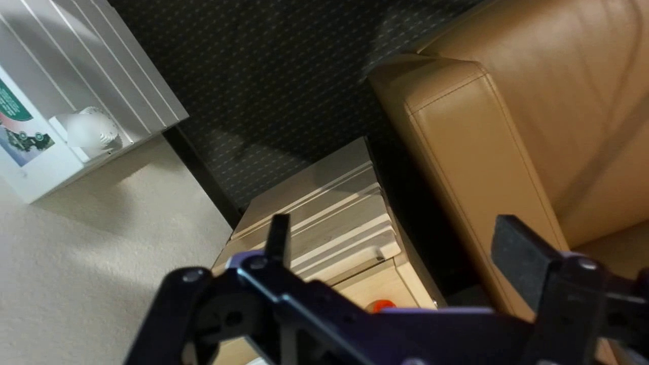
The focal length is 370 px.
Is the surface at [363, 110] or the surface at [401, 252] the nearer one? The surface at [401, 252]
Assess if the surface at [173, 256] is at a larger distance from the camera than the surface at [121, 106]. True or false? True
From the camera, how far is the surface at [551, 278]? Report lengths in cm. ~10.2 cm
